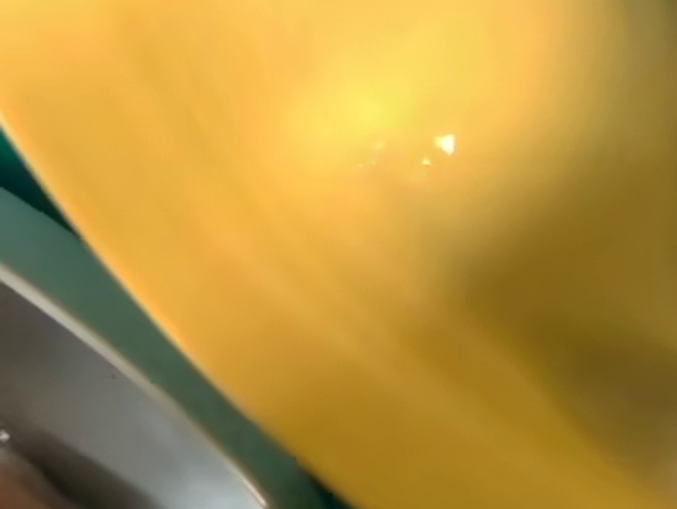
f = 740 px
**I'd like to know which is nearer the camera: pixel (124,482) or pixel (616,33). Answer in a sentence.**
Pixel (616,33) is nearer.

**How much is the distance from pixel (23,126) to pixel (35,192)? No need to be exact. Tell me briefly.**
1 cm or so.

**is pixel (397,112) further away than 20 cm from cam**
No

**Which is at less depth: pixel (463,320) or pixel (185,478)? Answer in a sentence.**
That's pixel (463,320).

